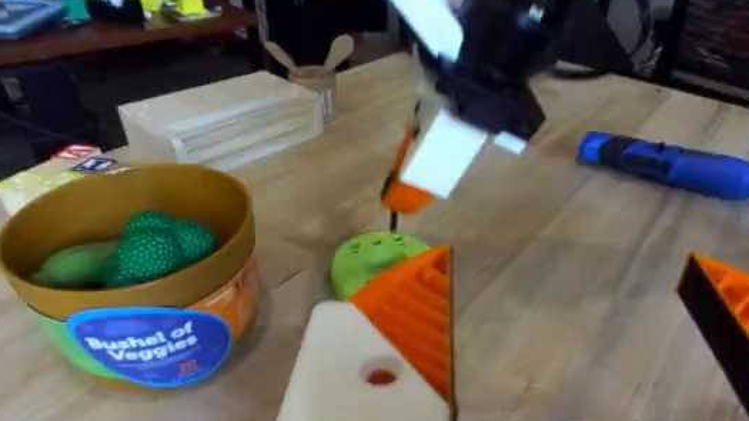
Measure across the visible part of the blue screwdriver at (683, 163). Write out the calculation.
Actual size ≈ 4.3 cm
Edges: (679, 187), (687, 149)
Apparent size = √((687 - 679)² + (187 - 149)²) = 39 px
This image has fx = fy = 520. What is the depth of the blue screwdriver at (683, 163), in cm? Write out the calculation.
Depth = focal length · actual size / apparent size = 520 · 4.3 / 39 = 57.3 cm
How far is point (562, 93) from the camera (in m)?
0.843
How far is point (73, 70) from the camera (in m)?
1.263
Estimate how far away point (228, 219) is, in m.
0.367
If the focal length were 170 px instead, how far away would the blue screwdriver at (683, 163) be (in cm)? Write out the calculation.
Depth = focal length · actual size / apparent size = 170 · 4.3 / 39 = 18.7 cm
